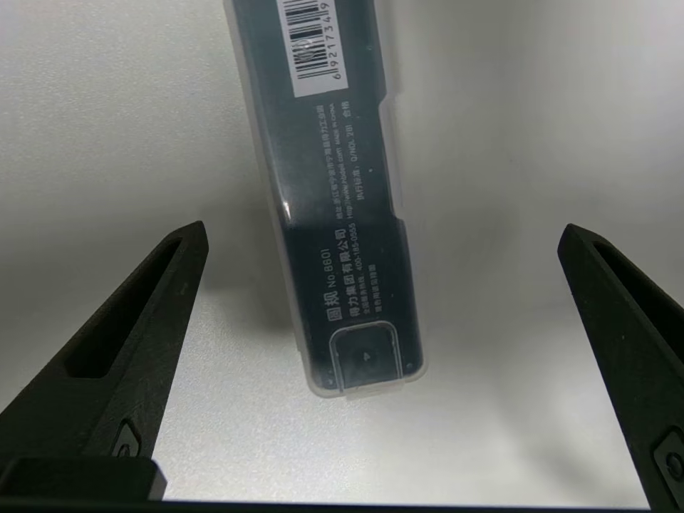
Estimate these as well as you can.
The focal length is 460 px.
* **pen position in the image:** pen not visible
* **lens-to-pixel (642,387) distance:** 0.08 meters
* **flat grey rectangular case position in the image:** (338,214)
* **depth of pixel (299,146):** 0.12 meters
